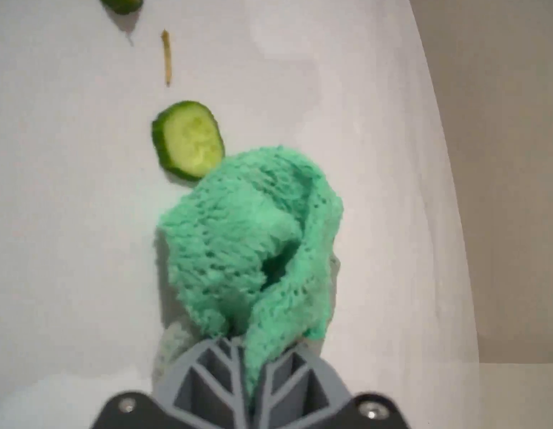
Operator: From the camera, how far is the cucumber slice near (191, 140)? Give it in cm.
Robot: 12 centimetres
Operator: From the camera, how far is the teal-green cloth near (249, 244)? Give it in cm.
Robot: 10 centimetres
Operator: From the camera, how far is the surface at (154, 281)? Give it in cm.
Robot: 10 centimetres
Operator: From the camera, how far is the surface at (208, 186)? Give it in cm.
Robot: 11 centimetres
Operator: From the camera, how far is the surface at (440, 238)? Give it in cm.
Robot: 48 centimetres
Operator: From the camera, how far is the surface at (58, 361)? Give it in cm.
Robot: 7 centimetres
